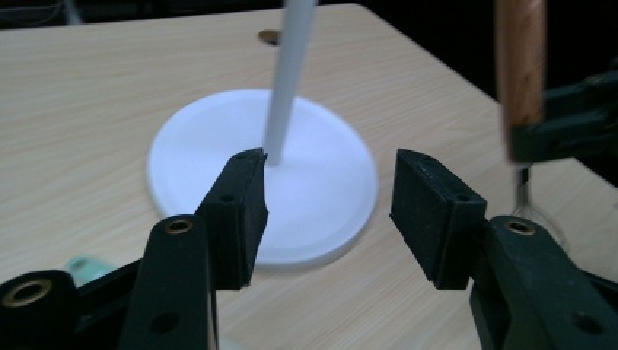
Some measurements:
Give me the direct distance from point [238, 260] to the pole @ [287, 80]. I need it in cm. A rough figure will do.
17 cm
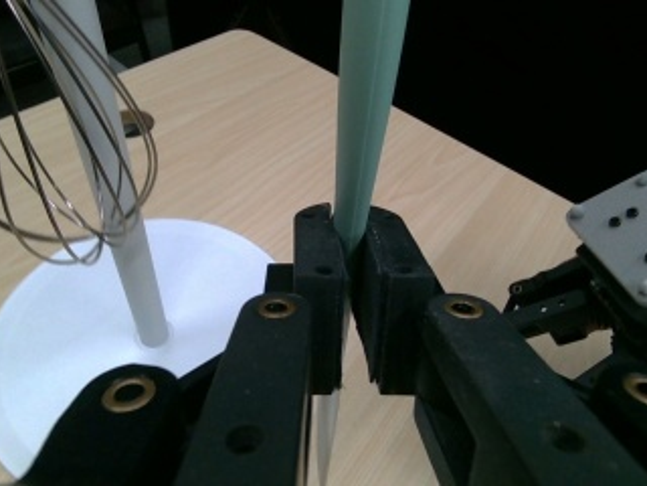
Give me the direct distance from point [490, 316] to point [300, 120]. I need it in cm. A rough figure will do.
45 cm
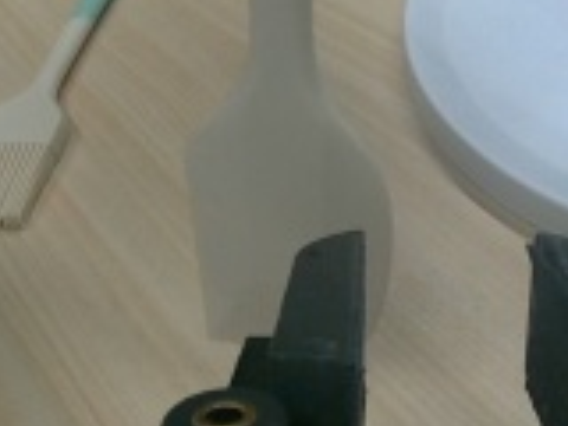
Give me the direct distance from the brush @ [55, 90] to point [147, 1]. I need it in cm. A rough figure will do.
6 cm
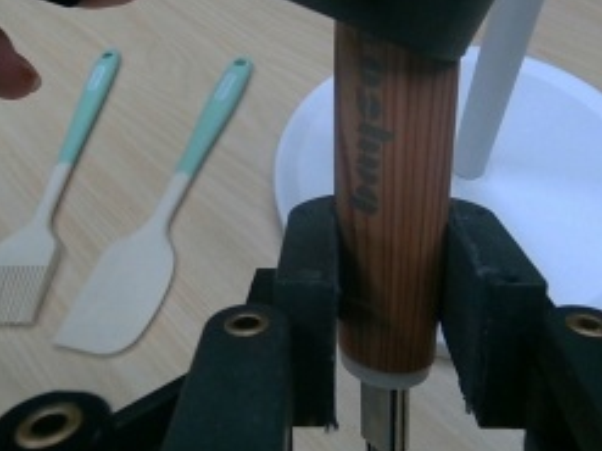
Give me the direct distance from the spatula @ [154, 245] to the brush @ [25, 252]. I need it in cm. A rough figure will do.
6 cm
